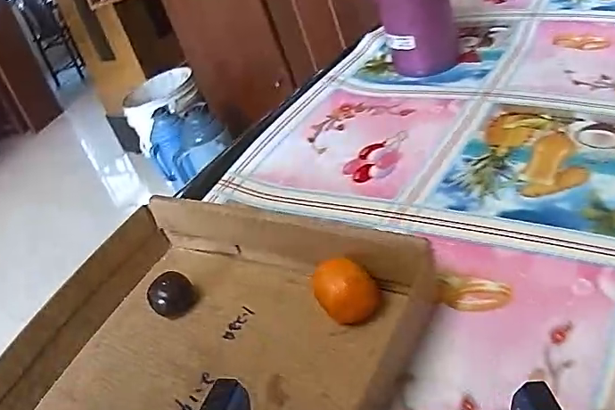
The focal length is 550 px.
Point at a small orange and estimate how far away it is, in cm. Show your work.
Pixel: (343, 285)
Edge pixels: (320, 263), (370, 318)
Apparent size = sqrt((370 - 320)^2 + (318 - 263)^2) = 74 px
Real size: about 3.5 cm
Distance from the camera = focal length * real size / apparent size = 550 * 3.5 / 74 = 26.0 cm
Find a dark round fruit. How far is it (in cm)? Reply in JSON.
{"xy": [170, 293], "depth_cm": 29.0}
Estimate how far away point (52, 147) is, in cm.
275.5
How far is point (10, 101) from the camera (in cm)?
295.9
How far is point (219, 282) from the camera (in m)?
0.310
